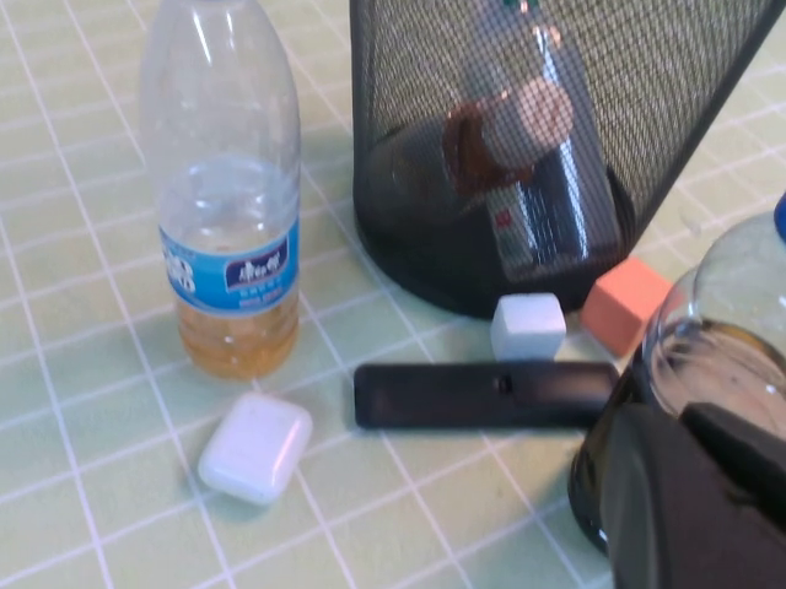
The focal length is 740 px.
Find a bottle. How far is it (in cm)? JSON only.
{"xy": [219, 117], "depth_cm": 27.5}
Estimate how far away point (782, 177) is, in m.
0.543
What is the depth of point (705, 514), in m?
0.078
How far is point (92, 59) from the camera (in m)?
0.566
